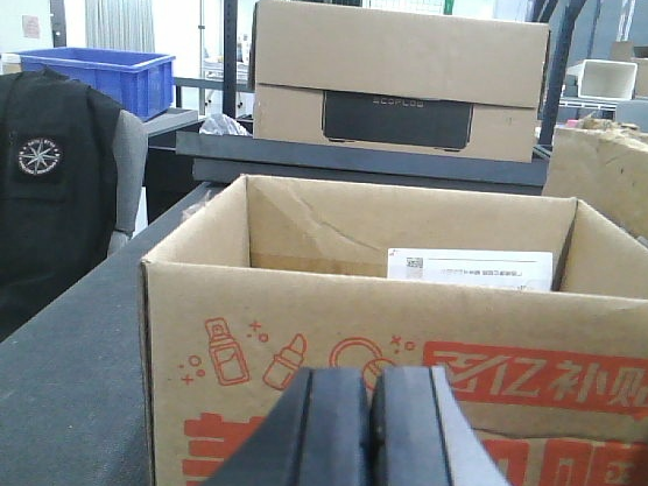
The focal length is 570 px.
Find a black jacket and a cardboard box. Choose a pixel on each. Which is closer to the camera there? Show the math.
Black jacket: pixel (58, 124), depth ~ 104.6 cm
Cardboard box: pixel (347, 75), depth ~ 90.0 cm
Compare the depths: 90.0 < 104.6
Closer to the camera: cardboard box
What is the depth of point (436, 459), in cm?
7.7
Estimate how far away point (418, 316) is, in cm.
20.7
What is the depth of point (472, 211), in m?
0.346
